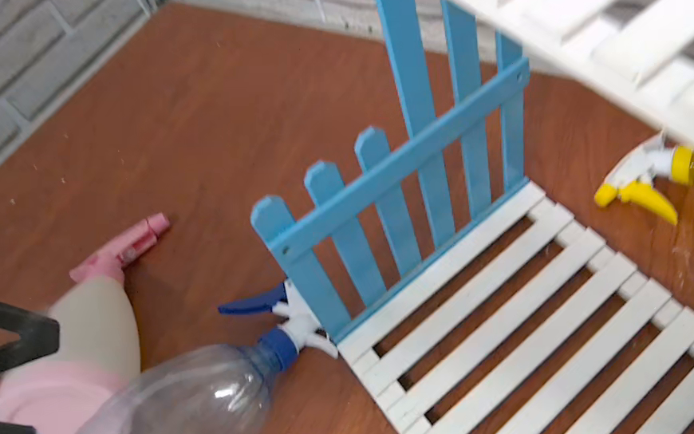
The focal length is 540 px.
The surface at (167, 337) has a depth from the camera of 511 millimeters.
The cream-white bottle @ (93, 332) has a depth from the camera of 461 millimeters.
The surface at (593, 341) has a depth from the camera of 380 millimeters.
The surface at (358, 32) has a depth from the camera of 708 millimeters.
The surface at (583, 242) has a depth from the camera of 428 millimeters.
